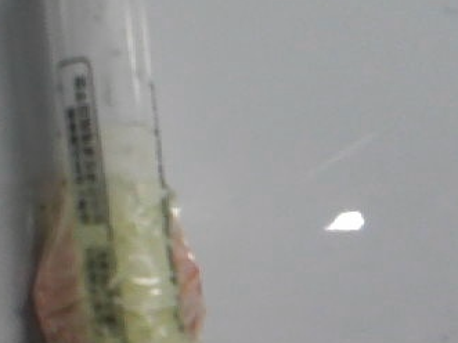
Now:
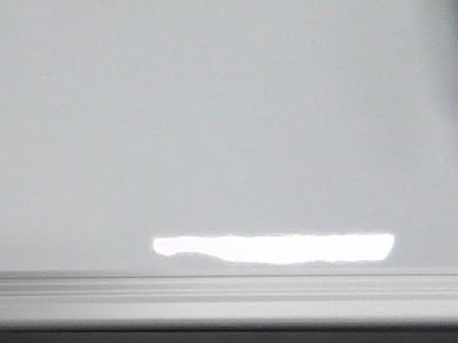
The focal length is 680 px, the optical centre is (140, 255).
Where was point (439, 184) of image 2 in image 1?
out of view
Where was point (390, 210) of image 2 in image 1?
out of view
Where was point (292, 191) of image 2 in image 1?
out of view
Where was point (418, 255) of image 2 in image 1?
out of view
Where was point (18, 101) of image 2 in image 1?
out of view
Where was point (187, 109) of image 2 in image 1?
out of view
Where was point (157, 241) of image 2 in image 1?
out of view
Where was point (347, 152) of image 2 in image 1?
out of view
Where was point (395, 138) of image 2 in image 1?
out of view
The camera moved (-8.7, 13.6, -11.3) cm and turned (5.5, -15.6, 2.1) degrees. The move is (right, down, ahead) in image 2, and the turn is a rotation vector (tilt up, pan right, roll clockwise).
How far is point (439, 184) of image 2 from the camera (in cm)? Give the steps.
Same point in image 1: out of view, so can't triangulate
Depth by eye ≈ 23.9 cm
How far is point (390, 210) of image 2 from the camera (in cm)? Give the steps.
Same point in image 1: out of view, so can't triangulate
Depth by eye ≈ 24.0 cm
